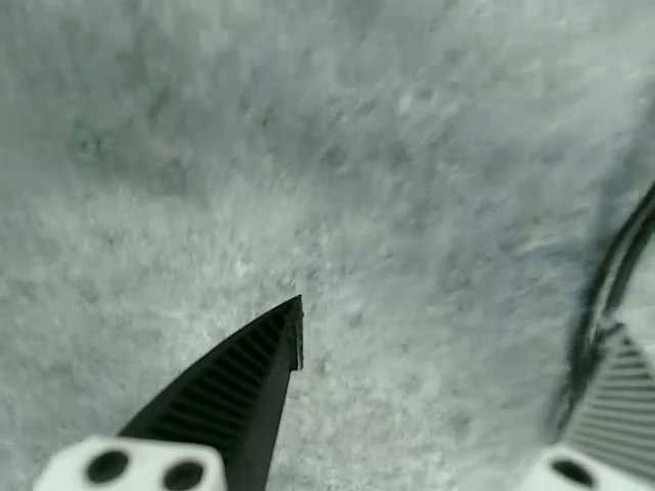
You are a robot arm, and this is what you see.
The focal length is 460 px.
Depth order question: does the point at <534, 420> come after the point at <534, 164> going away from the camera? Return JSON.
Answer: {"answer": true}
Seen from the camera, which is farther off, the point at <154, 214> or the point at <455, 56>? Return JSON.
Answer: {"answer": "point at <154, 214>"}
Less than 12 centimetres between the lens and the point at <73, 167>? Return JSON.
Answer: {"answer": false}
